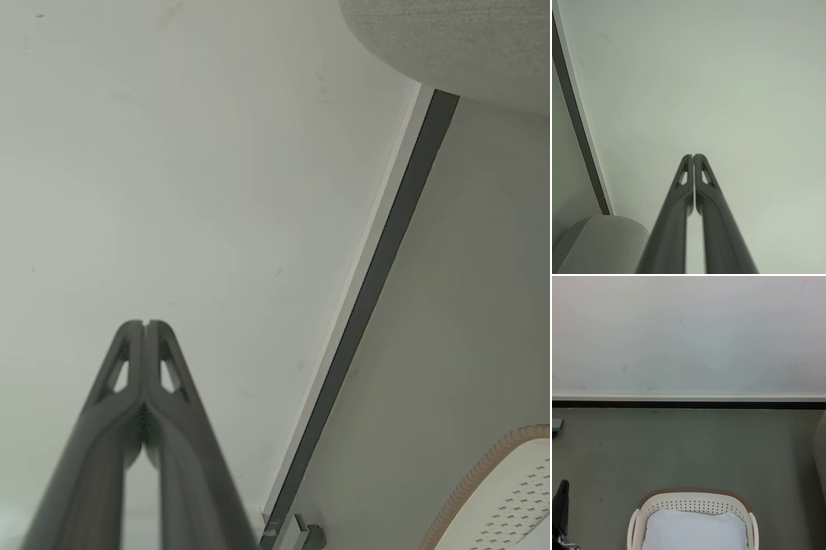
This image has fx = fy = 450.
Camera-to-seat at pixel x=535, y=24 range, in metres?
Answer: 0.237 m
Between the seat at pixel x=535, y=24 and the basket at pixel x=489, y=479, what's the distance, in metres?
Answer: 0.392 m
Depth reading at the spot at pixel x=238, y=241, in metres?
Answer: 0.743 m
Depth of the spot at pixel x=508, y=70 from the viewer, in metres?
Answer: 0.285 m
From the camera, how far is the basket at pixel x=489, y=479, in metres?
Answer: 0.466 m
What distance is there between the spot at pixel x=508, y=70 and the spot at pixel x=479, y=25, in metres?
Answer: 0.032 m
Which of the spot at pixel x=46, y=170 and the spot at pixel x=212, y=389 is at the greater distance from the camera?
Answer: The spot at pixel x=212, y=389
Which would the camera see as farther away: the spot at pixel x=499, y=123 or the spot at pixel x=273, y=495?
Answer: The spot at pixel x=273, y=495
